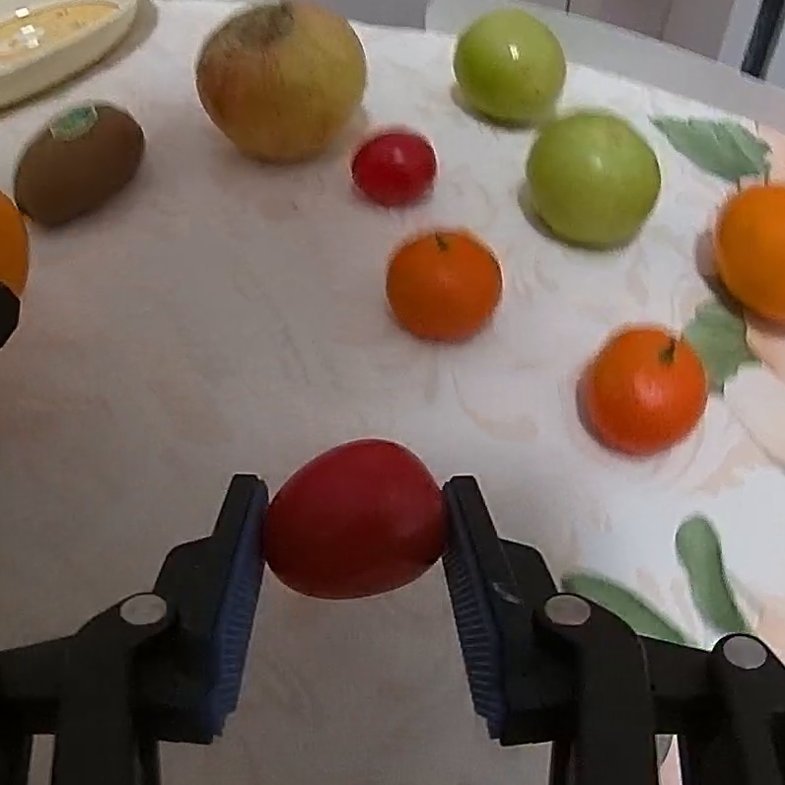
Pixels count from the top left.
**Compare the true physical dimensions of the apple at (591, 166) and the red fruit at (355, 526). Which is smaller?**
The red fruit

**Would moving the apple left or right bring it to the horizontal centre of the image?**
Left

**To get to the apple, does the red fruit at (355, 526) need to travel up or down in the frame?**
Up

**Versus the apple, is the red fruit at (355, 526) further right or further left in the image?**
Left

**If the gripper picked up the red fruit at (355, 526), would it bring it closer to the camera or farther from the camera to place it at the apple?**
Farther

